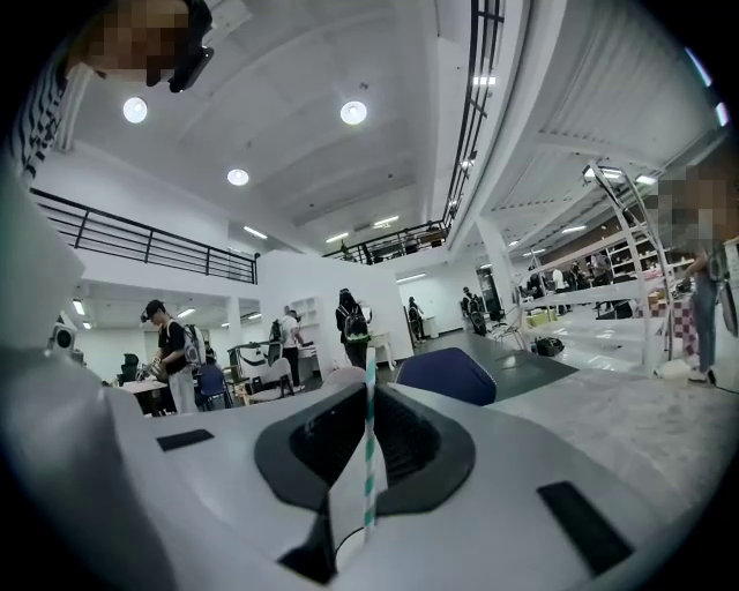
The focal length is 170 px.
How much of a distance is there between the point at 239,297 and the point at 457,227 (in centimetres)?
569.2

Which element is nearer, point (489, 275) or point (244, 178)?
point (244, 178)

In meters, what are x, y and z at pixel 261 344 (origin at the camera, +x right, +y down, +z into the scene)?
(-2.387, 1.054, 3.385)

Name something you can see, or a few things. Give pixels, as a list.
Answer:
- striped straw [370,444]

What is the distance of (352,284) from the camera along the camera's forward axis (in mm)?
4005

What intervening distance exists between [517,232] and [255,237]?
8985 millimetres

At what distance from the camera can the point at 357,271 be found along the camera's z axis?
4.028 meters

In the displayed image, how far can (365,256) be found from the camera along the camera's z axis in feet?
19.474

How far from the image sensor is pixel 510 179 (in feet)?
5.298

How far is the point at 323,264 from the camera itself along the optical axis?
420.3 cm

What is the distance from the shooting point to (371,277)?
3949 mm

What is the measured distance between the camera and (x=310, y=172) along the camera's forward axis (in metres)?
4.692

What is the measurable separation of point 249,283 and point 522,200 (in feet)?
22.538

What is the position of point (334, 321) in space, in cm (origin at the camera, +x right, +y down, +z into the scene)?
(-84.2, 58.1, 396.7)

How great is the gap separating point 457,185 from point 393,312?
3198 mm

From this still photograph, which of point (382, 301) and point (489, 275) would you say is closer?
point (382, 301)

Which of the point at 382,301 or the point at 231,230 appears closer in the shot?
the point at 382,301

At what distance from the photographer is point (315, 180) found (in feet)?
16.616
